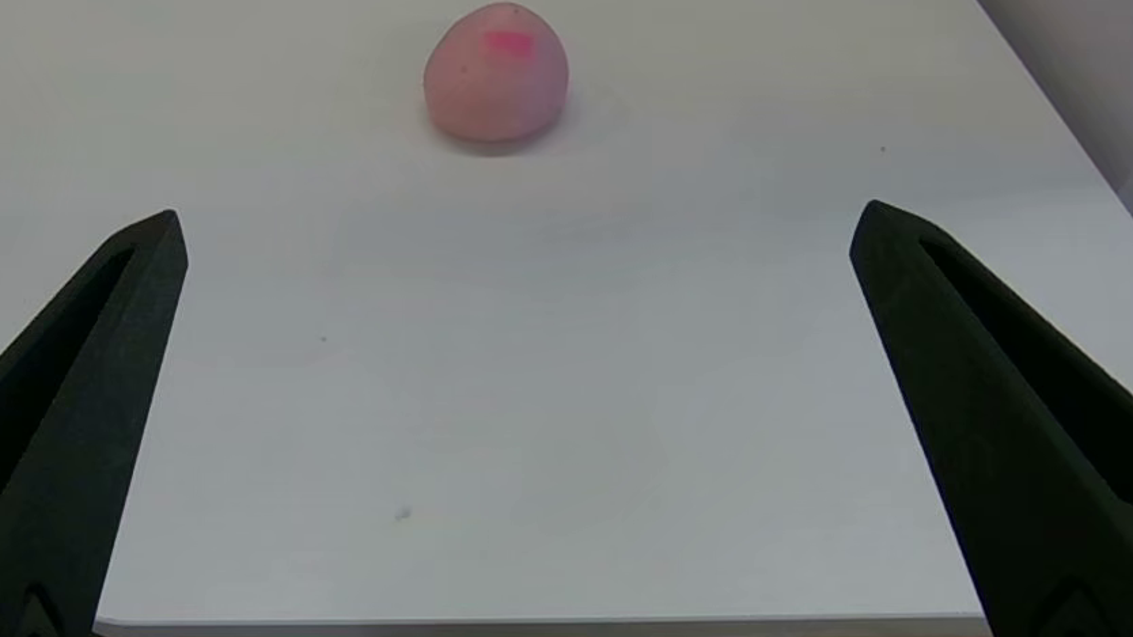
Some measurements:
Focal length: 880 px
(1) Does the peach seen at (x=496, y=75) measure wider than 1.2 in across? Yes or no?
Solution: Yes.
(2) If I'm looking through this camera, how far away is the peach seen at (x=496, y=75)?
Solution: That's 35.9 cm.
